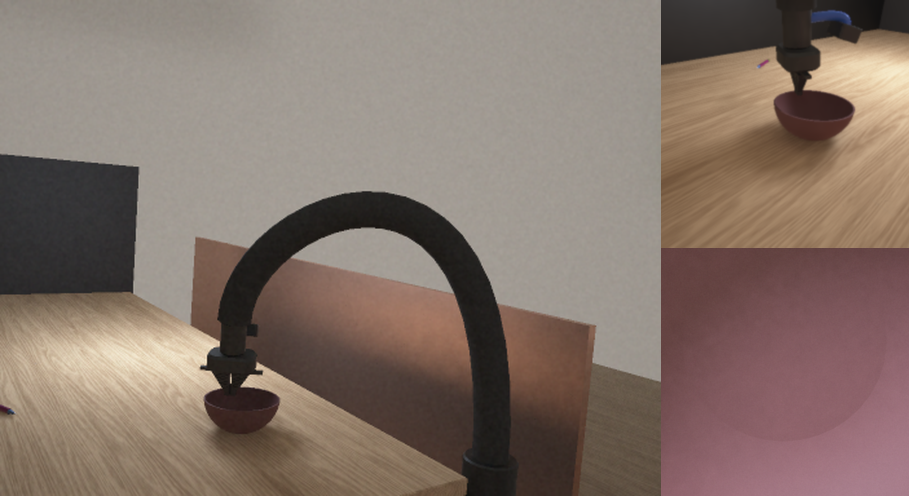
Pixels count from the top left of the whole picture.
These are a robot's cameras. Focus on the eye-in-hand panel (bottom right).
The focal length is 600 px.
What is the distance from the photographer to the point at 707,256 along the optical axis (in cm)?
15.1

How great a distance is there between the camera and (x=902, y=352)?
161 millimetres

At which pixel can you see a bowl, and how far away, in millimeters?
[768,357], 160 millimeters

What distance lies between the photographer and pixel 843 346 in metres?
0.16

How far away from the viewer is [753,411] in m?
0.16

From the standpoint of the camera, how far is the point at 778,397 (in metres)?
0.16

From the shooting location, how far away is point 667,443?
16.0cm

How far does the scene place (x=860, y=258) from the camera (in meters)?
0.15

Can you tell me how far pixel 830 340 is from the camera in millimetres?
160
